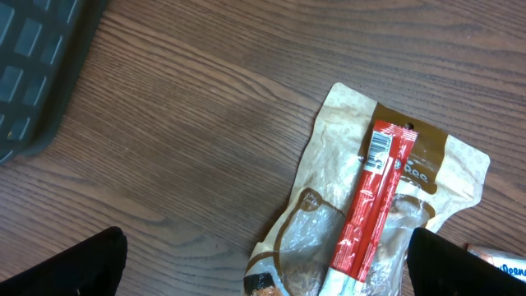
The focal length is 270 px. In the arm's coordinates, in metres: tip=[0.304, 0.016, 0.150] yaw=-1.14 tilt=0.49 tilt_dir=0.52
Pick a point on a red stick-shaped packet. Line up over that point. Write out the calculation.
Red stick-shaped packet: pixel (393, 139)
Where the gripper would land: (270, 190)
Gap right in the picture: about 0.099 m
Gap up in the picture: about 0.047 m
Picture right, in the arm's axes = (cos(yaw), sin(yaw)) = (cos(-1.14), sin(-1.14)) = (0.418, -0.909)
Picture up, in the arm's axes = (-sin(yaw), cos(yaw)) = (0.909, 0.418)
Move = gap right * picture right + gap up * picture up = 0.099 * (0.418, -0.909) + 0.047 * (0.909, 0.418) = (0.084, -0.070) m
Target = tip + move = (0.304, 0.016) + (0.084, -0.070) = (0.388, -0.054) m
Distance to move = sqrt(0.084^2 + (-0.070)^2) = 0.109 m
Lined up already (within 0.02 m)? 0.109 >= 0.02, so no
